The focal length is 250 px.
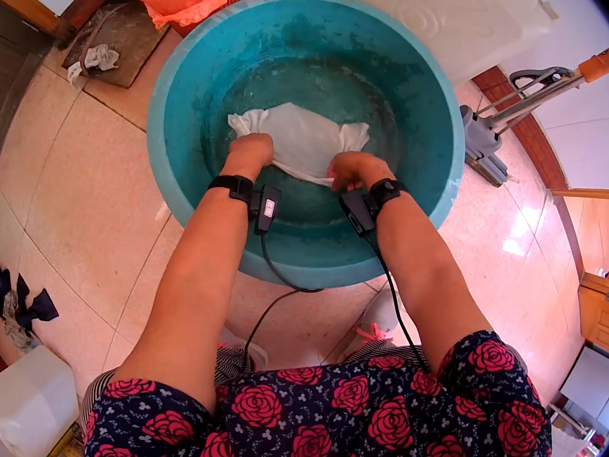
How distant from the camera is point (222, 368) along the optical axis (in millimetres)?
360

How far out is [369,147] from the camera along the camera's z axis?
0.523 meters

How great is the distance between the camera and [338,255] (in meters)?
0.396

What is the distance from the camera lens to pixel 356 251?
403 millimetres

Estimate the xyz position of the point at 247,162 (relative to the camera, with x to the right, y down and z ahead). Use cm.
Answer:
(-7.9, -9.2, 33.7)

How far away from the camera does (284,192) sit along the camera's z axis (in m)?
0.509

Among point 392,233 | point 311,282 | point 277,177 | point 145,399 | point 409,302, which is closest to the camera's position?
point 145,399

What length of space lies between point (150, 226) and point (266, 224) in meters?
0.338

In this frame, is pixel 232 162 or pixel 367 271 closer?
pixel 232 162

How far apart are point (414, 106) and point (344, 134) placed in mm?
168

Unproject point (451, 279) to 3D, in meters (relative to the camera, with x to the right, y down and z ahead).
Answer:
(0.176, 0.059, 0.259)

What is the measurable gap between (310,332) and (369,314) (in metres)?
0.148

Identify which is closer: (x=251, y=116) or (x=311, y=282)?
(x=311, y=282)

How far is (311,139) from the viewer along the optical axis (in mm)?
508

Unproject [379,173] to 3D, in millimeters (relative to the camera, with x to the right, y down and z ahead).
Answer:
(116, -83, 369)

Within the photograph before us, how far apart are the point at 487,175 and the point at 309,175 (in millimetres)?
504

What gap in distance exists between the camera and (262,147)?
37.4 cm

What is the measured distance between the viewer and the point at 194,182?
0.386 metres

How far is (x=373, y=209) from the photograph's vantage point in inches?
14.38

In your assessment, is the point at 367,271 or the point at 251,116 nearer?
the point at 367,271

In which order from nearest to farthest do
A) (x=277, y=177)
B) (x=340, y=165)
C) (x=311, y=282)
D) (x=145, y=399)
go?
(x=145, y=399)
(x=311, y=282)
(x=340, y=165)
(x=277, y=177)

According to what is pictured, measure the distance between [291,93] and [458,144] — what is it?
0.354 m

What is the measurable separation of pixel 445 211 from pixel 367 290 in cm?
27.5
